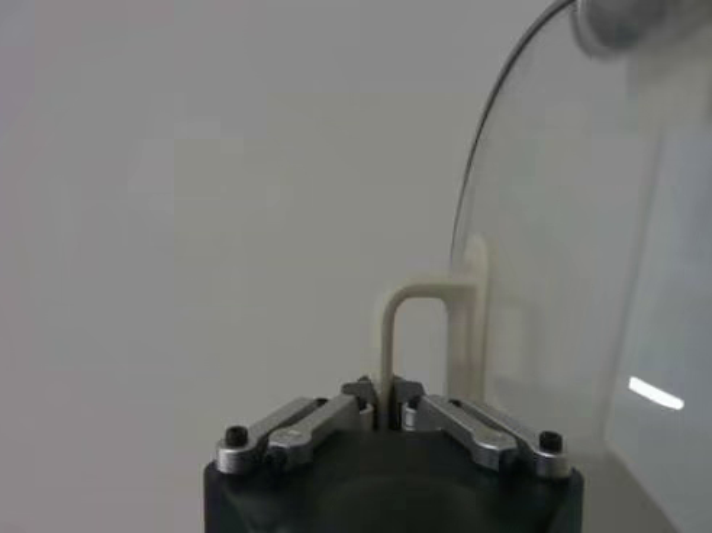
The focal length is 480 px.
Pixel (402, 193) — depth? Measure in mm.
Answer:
I'd say 617mm.
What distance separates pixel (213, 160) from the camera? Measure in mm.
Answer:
627mm, roughly.
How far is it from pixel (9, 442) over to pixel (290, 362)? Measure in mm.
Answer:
About 468mm apart.
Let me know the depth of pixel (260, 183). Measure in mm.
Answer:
Pixel (260, 183) sits about 629mm away.
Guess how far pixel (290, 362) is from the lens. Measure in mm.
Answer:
Somewhere near 674mm.
